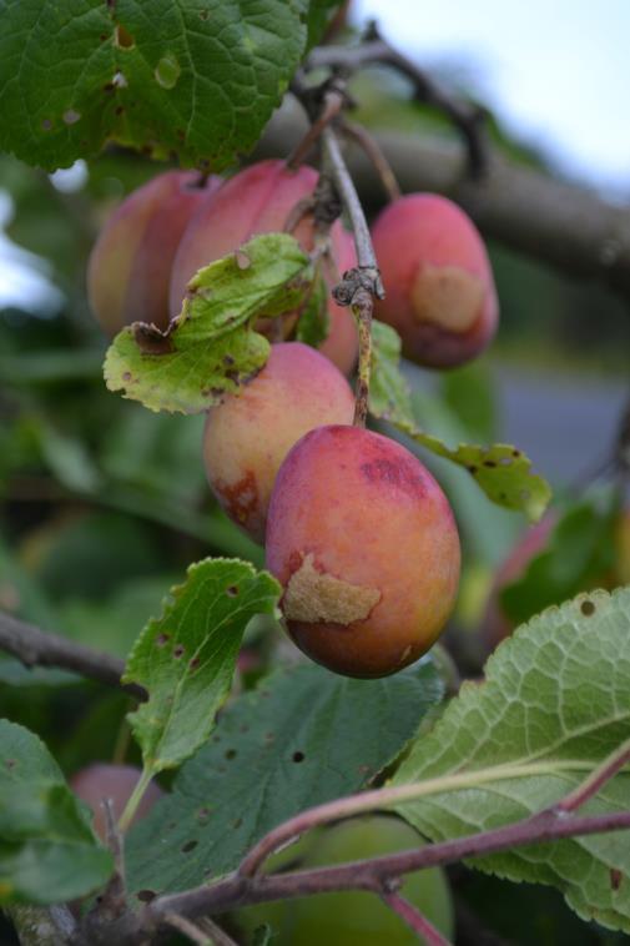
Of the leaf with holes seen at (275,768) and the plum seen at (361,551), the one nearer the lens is the plum.
